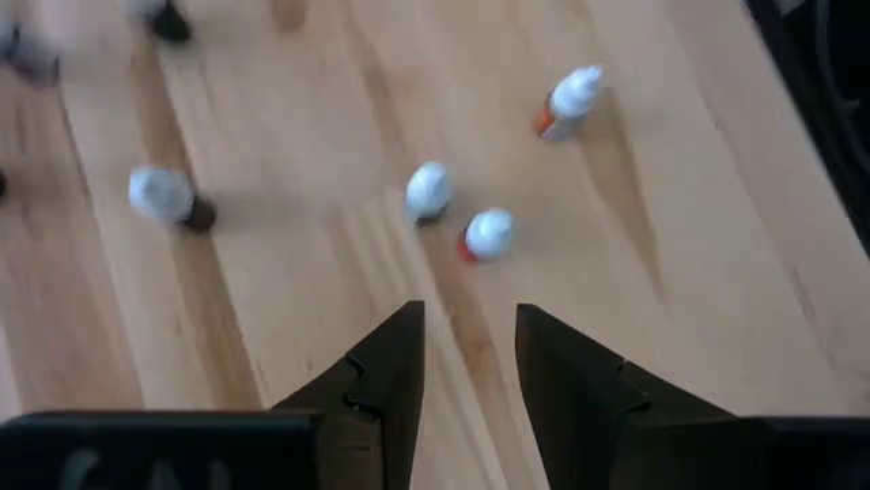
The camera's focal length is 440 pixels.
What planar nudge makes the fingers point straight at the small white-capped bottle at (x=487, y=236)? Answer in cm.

right 0.9 centimeters / up 0.2 centimeters

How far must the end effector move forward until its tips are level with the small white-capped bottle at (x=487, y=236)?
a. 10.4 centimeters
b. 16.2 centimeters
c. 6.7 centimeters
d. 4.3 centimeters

c

